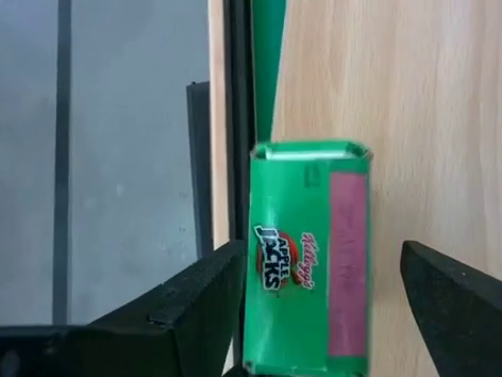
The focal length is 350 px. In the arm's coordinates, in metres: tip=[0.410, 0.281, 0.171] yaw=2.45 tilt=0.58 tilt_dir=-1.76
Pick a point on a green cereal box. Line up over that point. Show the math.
Green cereal box: pixel (308, 261)
Where the gripper would land: (324, 254)
Gap right in the image ≈ -0.003 m
Gap up in the image ≈ -0.003 m
Image right, in the arm's axes = (cos(yaw), sin(yaw)) = (cos(2.45), sin(2.45)) = (-0.770, 0.638)
Image up, in the arm's axes = (-sin(yaw), cos(yaw)) = (-0.638, -0.770)
Move = gap right × image right + gap up × image up = -0.003 × (-0.770, 0.638) + (-0.003) × (-0.638, -0.770) = (0.004, 0.000) m
New position = tip + move = (0.410, 0.281) + (0.004, 0.000) = (0.414, 0.281) m
Distance to move = √(0.004² + 0.000²) = 0.004 m
Lined up before moving (within 0.02 m)? 0.004 < 0.02, so yes
